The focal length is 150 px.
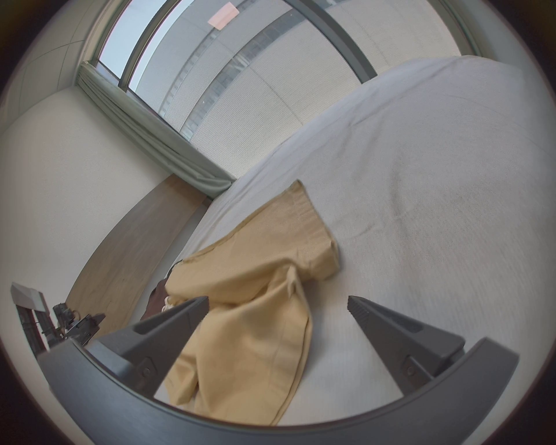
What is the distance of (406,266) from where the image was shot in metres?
0.084

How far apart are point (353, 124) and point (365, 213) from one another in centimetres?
30.9

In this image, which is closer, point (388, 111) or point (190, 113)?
point (388, 111)

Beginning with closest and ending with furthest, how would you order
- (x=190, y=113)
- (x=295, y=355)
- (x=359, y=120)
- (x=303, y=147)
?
(x=295, y=355)
(x=359, y=120)
(x=303, y=147)
(x=190, y=113)

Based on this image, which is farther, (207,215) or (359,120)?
(207,215)

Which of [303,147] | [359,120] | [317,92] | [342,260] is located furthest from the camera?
[317,92]

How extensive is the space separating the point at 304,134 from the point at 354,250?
0.645 meters

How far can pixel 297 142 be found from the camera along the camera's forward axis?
603mm

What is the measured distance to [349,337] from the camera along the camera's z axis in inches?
3.26

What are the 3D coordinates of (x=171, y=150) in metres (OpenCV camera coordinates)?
(-0.857, -0.594, 1.005)

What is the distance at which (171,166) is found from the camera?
1.060 meters

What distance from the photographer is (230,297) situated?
163 millimetres

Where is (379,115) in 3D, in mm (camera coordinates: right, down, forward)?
(231, -239, 248)

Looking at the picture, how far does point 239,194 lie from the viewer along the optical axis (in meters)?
0.680

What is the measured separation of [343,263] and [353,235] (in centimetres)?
3.1

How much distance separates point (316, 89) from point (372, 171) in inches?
41.18

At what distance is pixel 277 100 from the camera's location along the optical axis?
86.6cm

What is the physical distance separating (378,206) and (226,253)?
0.284m

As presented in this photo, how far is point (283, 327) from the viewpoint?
10.8 cm

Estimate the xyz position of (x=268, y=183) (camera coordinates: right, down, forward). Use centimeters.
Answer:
(-2.4, -12.3, 46.4)

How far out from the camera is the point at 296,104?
2.865ft

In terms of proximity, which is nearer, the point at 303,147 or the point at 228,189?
the point at 303,147

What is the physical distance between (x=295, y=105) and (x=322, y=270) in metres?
1.152
